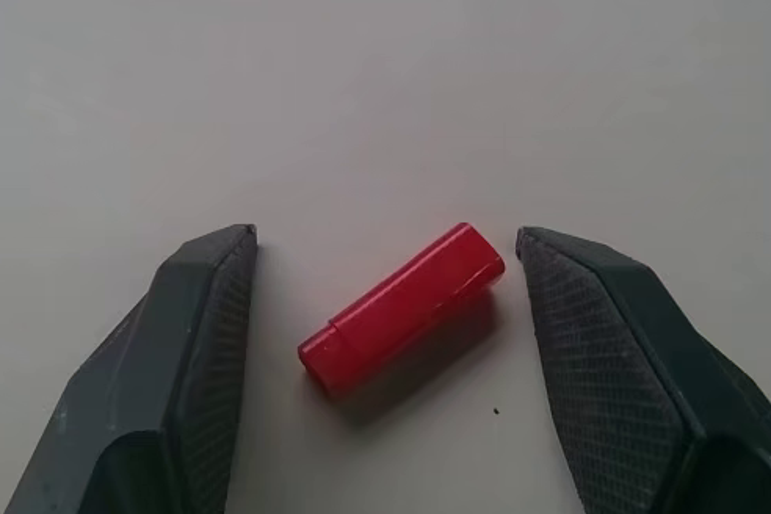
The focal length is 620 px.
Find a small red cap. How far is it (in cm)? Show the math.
Location: (401, 306)
Endpoints: (315, 377), (490, 245)
Size in the image = √((490 − 315)² + (377 − 245)²) = 219 px
Real size ≈ 3.2 cm
Depth = focal length × real size ÷ size in the image = 620 × 3.2 ÷ 219 = 9.1 cm
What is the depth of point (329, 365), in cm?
8.6
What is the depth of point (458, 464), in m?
0.089
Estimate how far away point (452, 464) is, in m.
0.089
